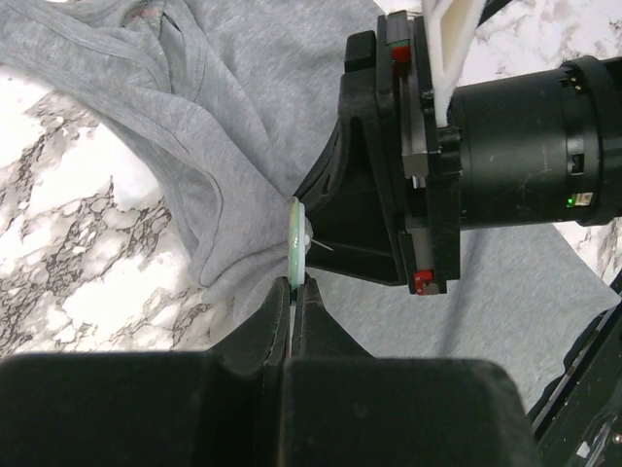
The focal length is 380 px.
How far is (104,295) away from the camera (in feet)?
0.91

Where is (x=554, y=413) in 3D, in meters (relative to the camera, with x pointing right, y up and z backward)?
(0.252, -0.183, -0.394)

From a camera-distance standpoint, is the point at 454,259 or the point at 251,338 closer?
the point at 251,338

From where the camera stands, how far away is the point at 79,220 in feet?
0.90

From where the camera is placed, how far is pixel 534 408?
0.39 m

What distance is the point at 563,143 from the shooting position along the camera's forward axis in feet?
0.39

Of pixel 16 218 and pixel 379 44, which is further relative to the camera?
pixel 16 218

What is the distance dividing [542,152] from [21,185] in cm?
31.5

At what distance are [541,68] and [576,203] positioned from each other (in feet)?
1.16

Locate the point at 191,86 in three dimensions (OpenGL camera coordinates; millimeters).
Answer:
(-93, 116, -290)

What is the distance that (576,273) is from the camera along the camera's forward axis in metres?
0.40

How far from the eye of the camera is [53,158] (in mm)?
271

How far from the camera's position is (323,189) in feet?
0.51

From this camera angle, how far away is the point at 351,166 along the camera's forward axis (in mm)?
135

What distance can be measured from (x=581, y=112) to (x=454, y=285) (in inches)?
10.16

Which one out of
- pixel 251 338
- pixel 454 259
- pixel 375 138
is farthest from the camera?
pixel 454 259

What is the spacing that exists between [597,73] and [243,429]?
0.14m

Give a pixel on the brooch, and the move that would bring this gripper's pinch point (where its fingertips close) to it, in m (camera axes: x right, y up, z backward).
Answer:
[296,238], offset (0.000, 0.018, 0.007)
